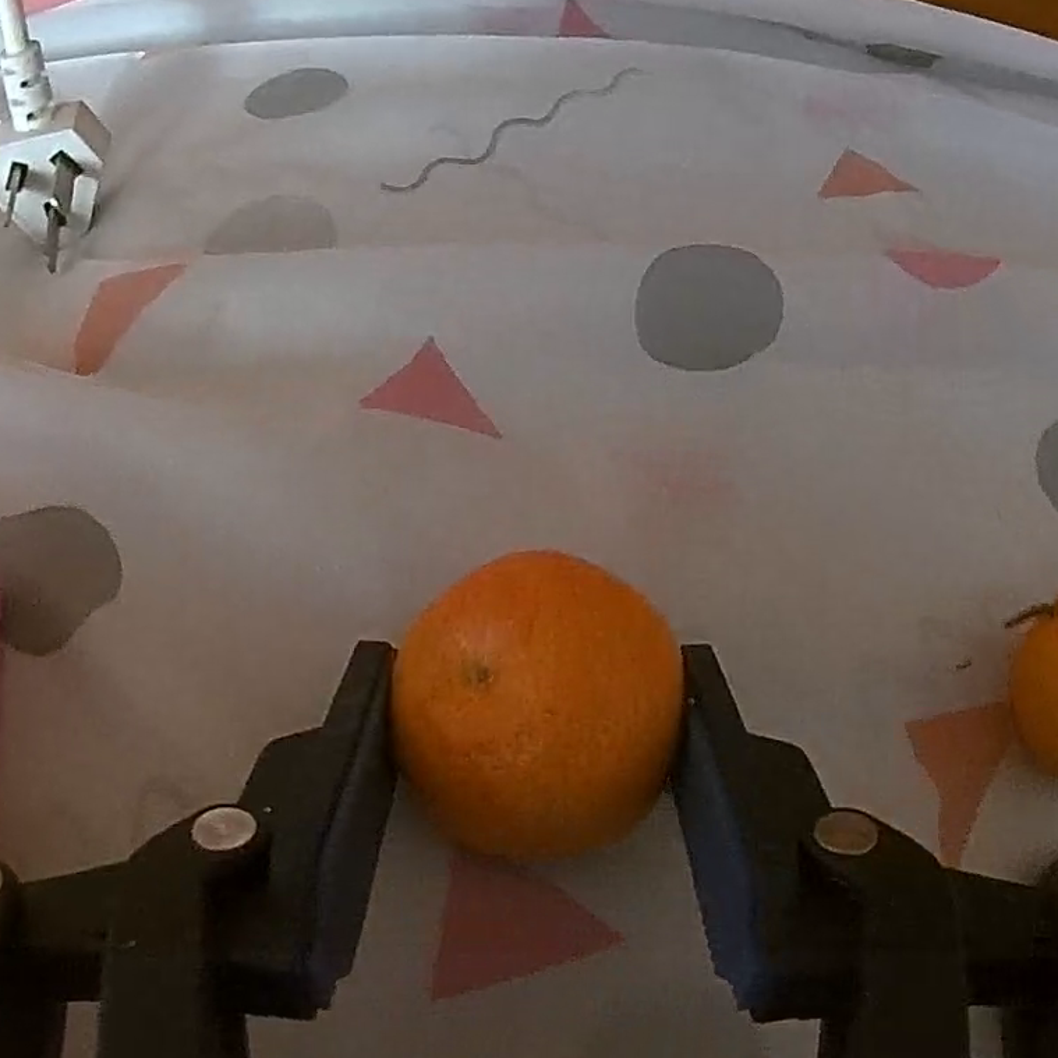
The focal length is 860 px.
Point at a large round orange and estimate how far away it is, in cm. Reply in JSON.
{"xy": [537, 701], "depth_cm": 9.4}
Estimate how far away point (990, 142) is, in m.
0.24
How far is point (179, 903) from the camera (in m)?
0.06
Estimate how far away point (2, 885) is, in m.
0.06
